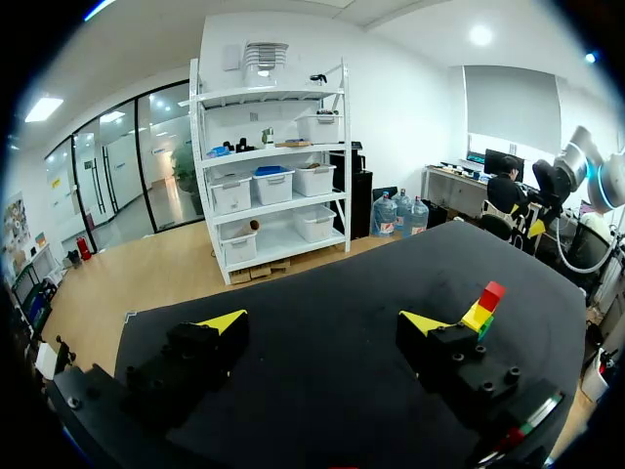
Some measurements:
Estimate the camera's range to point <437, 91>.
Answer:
203.8 centimetres.
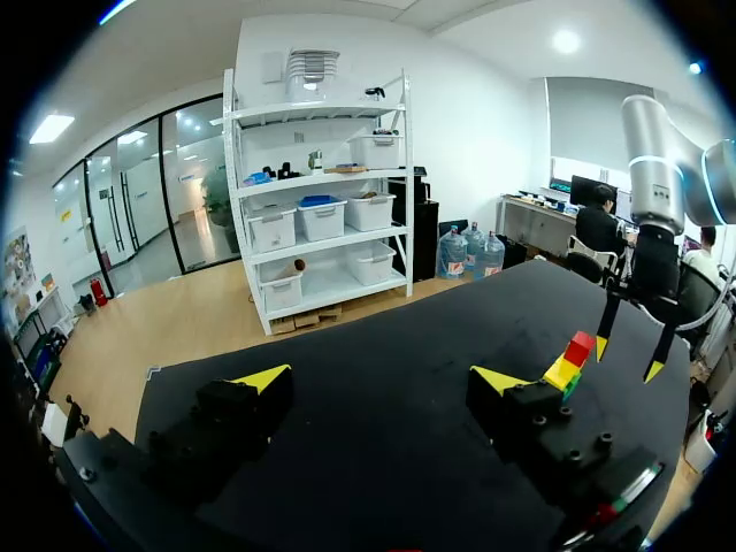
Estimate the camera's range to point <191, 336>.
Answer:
141.2 centimetres.
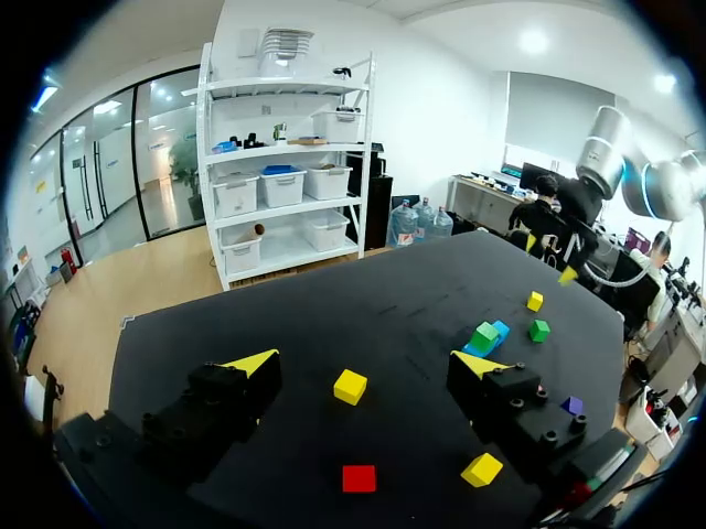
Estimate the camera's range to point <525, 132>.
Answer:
214.3 centimetres.
